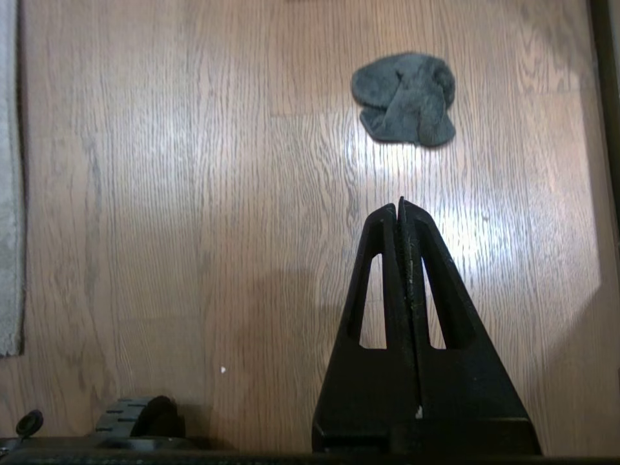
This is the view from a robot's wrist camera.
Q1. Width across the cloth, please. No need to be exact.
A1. The span of the cloth from edge to edge is 6 inches.

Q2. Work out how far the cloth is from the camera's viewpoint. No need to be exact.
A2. The z-distance from the camera to the cloth is 23 inches.

